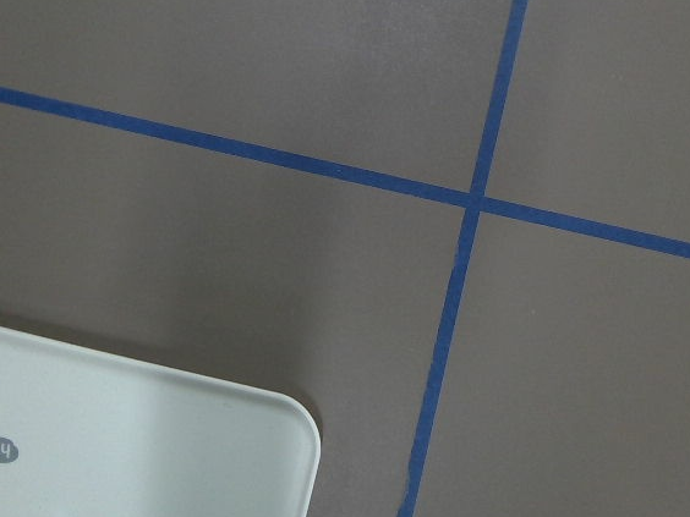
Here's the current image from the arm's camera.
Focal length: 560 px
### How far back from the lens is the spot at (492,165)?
14.7 inches.

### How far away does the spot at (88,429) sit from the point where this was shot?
14.6 inches.

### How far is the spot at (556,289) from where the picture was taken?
14.7 inches.

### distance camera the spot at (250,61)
14.8 inches.

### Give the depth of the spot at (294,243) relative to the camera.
14.8 inches.

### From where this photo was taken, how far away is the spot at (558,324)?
14.7 inches.

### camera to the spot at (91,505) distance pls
14.6 inches.

